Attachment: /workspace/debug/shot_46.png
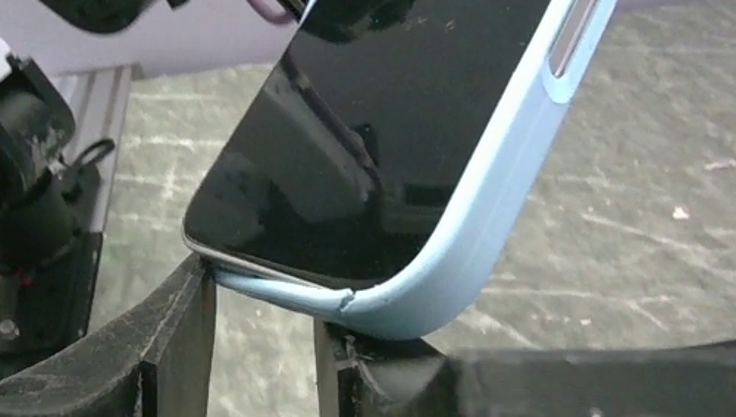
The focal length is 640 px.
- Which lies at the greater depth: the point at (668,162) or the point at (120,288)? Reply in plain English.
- Of the point at (668,162) and the point at (120,288), the one farther from the camera is the point at (668,162).
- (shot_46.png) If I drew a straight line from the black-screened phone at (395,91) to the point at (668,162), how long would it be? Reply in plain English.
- Measured point to point, the black-screened phone at (395,91) and the point at (668,162) are 49.3 centimeters apart.
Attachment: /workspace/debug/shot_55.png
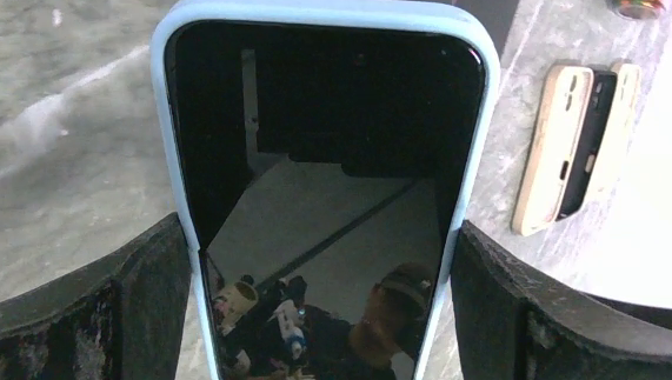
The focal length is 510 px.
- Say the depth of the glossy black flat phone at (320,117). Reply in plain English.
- From the viewpoint of this photo, the glossy black flat phone at (320,117) is 11.6 centimeters away.
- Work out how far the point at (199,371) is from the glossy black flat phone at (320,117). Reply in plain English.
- Between the point at (199,371) and the glossy black flat phone at (320,117), the distance is 16.9 centimeters.
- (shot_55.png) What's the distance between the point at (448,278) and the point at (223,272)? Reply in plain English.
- The real-world distance between the point at (448,278) and the point at (223,272) is approximately 6.3 centimeters.
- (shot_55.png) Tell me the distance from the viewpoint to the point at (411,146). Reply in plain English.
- The picture puts the point at (411,146) at a depth of 11.9 centimeters.
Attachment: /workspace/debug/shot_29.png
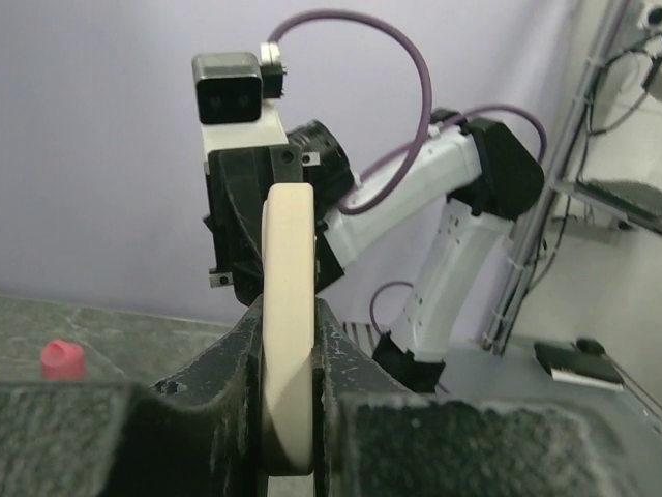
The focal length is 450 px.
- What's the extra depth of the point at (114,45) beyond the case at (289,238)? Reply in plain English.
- Measured from the camera, the point at (114,45) sits behind the case at (289,238) by 56.8 centimeters.
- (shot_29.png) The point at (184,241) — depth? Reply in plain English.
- The point at (184,241) appears at a camera distance of 80.6 centimeters.
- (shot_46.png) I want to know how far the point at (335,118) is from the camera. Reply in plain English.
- The camera is separated from the point at (335,118) by 11.4 centimeters.
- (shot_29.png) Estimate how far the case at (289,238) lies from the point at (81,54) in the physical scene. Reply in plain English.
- Straight-line distance, the point at (81,54) to the case at (289,238): 74.9 centimeters.
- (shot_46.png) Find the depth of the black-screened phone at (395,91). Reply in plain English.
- Along the camera's viewing axis, the black-screened phone at (395,91) is 10.8 centimeters out.
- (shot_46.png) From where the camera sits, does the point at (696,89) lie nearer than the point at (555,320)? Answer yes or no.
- No
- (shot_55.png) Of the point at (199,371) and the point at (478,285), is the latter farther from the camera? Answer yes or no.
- No
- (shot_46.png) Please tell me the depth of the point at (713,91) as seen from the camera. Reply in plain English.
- The depth of the point at (713,91) is 61.7 centimeters.
